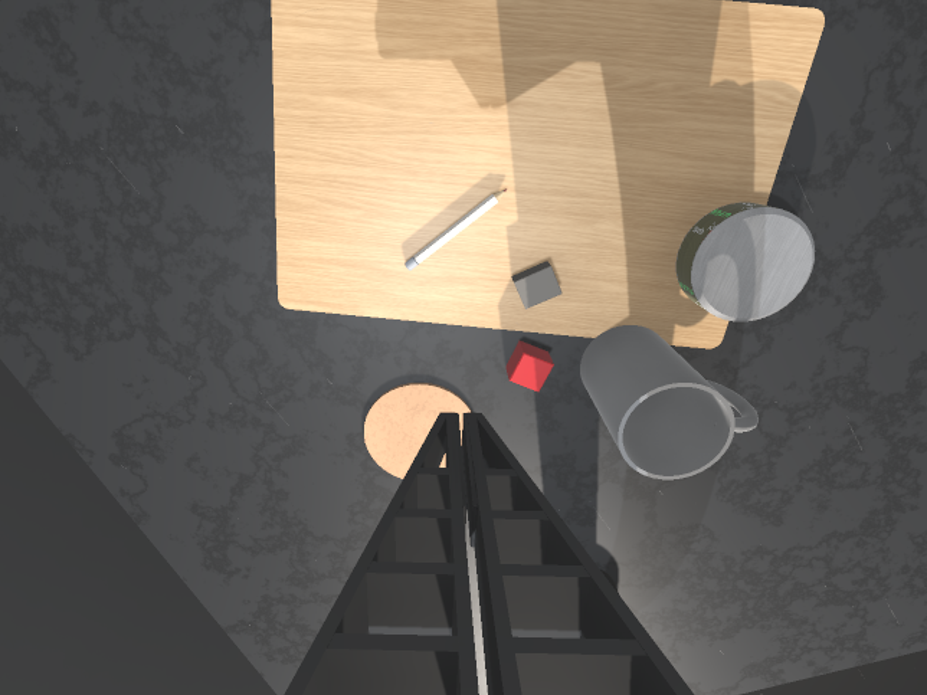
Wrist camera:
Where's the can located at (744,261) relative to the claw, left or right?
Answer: Right
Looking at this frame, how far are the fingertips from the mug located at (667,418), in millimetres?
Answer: 337 mm
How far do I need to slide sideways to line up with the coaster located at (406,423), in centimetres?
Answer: Left 2.9 cm
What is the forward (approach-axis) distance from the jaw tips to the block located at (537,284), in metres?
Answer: 0.271 m
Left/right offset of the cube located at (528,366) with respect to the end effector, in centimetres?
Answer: Right 7.1 cm
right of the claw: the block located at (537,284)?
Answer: Yes
